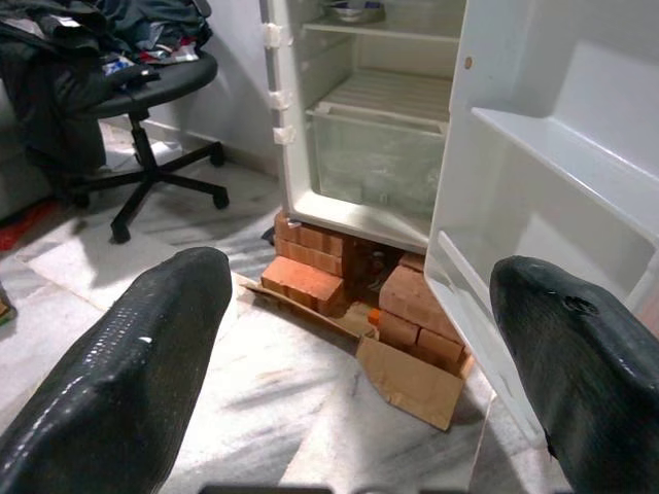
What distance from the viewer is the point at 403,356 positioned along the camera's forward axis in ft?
2.923

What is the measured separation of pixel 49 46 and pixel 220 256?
3.877 ft

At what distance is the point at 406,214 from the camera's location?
980mm

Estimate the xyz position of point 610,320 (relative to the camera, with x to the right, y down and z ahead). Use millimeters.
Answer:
(44, 12, 66)

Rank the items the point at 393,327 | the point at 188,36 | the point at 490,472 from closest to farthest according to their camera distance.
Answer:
1. the point at 490,472
2. the point at 393,327
3. the point at 188,36

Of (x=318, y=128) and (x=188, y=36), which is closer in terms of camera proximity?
(x=318, y=128)

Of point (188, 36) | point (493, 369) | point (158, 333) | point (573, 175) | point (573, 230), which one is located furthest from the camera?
point (188, 36)

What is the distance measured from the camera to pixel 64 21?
0.987 meters

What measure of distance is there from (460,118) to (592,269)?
0.836 feet

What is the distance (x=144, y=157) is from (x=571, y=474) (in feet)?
5.087

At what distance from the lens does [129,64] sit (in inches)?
42.62

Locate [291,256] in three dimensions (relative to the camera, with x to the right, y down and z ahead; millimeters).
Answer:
(-114, 30, 1129)

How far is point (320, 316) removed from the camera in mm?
970

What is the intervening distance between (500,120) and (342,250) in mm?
570

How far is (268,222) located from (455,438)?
84.7 centimetres

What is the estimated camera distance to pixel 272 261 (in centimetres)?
122.9

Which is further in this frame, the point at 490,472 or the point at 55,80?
the point at 55,80

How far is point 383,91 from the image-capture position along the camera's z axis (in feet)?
3.097

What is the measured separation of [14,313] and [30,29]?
0.716 m

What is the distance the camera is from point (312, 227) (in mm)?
1039

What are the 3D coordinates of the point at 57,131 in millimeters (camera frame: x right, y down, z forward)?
(-699, -288, 1041)

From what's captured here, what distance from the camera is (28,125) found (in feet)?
3.284

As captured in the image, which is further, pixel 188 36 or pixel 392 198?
pixel 188 36
